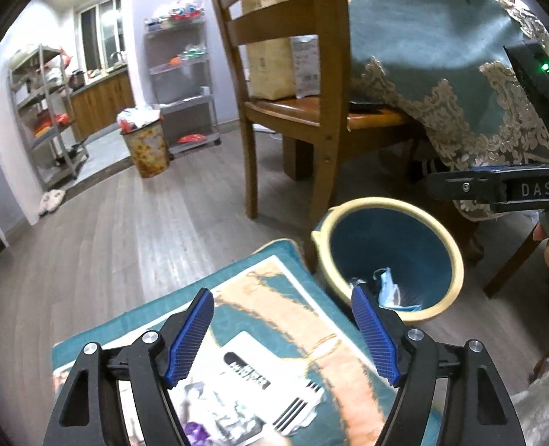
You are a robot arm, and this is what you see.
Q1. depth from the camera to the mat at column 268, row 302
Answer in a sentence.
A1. From the lens, the mat at column 268, row 302 is about 30.9 cm away.

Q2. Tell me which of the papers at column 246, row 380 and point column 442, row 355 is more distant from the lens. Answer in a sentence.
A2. Of the papers at column 246, row 380 and point column 442, row 355, the more distant from the viewpoint is the papers at column 246, row 380.

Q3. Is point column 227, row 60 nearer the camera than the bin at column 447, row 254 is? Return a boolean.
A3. false

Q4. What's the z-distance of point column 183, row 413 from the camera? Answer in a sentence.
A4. Relative to the camera, point column 183, row 413 sits at a depth of 17.9 cm.

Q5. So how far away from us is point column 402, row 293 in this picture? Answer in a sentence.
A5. The distance from the camera to point column 402, row 293 is 44.8 cm.

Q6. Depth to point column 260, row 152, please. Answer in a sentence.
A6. The photo places point column 260, row 152 at a depth of 119.9 cm.

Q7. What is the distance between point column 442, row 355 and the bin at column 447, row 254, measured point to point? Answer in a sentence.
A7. The 3D distance between point column 442, row 355 and the bin at column 447, row 254 comes to 36.0 cm.

